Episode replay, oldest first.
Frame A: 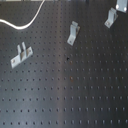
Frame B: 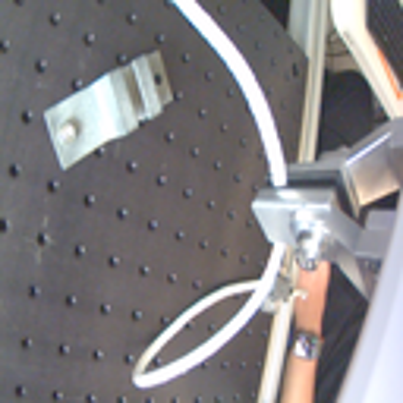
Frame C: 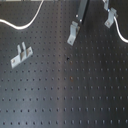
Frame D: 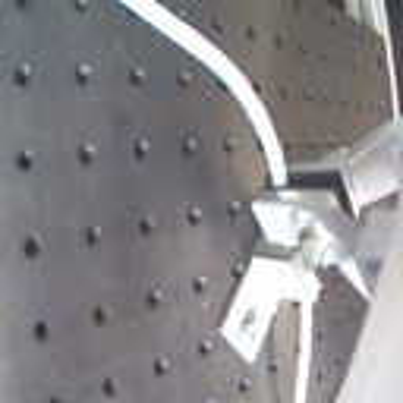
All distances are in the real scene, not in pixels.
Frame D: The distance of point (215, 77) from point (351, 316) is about 18 cm.
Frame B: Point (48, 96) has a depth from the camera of 18 cm.
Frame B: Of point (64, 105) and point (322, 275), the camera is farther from point (322, 275).
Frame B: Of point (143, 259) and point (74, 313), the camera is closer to point (74, 313).
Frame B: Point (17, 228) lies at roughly 17 cm from the camera.
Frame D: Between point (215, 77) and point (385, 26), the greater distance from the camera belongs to point (385, 26).
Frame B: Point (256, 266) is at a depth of 30 cm.
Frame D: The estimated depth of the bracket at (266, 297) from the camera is 18 cm.
